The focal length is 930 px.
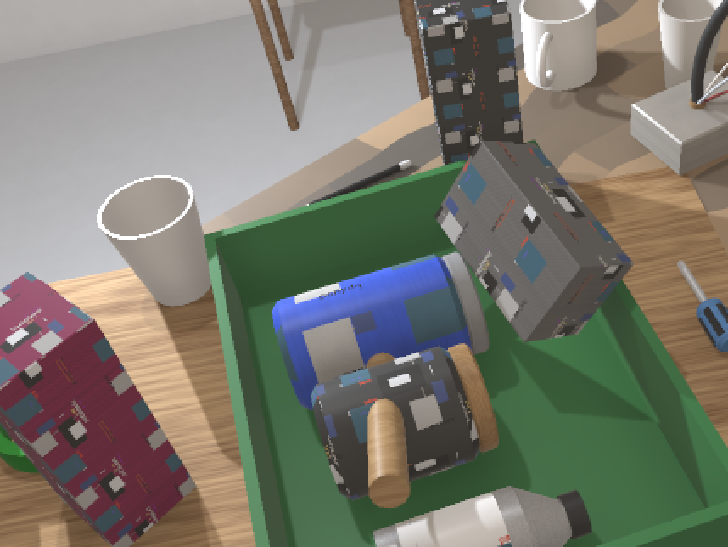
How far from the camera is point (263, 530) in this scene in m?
0.589

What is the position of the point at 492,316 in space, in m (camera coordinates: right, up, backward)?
(0.109, -0.037, -0.778)

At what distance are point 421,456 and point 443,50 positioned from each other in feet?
1.091

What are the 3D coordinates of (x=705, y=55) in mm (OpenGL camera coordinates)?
(313, 201, -837)

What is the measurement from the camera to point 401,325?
688 mm

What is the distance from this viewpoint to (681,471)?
63.4 centimetres

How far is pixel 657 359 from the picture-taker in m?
0.623

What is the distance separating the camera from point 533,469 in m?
0.662

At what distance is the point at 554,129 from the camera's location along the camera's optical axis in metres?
0.953

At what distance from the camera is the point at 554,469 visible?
658 millimetres

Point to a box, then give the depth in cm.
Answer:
[532,240], 65.8 cm

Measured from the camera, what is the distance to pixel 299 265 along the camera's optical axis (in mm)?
849

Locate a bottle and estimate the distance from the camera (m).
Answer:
(476, 544), 0.564 m

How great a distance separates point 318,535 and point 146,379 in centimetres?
23.3
